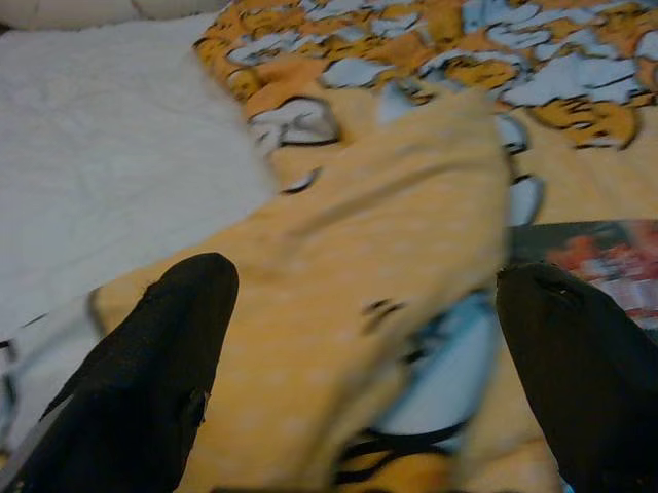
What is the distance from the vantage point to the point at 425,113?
0.367 metres

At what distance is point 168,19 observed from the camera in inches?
42.31

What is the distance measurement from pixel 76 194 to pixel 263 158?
0.709 ft

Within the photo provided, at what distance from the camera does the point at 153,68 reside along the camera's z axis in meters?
0.784

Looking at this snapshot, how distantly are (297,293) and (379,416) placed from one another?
0.306 ft

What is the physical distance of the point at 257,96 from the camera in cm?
53.4

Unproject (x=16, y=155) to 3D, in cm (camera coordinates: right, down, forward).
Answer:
(-42.9, -12.5, 56.4)

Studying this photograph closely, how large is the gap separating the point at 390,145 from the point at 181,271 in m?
0.285

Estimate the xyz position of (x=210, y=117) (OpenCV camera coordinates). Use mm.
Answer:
(-173, -183, 588)

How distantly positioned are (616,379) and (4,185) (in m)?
0.633

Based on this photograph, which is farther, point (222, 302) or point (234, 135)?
point (234, 135)

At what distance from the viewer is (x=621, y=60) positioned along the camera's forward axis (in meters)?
0.569

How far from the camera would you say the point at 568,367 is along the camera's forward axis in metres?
0.074

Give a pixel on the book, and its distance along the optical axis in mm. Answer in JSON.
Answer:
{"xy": [606, 267], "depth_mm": 296}

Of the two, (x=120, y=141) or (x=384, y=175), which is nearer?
(x=384, y=175)

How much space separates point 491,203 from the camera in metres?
0.310

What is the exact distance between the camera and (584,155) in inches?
15.94

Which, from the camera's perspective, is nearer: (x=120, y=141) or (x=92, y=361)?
(x=92, y=361)
